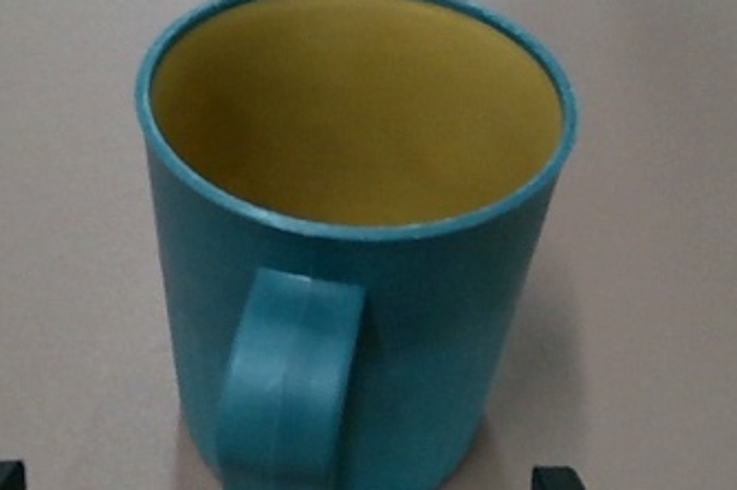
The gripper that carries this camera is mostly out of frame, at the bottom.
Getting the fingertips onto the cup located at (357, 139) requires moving 0.02 metres to the right, 0.06 metres up and 0.04 metres forward.
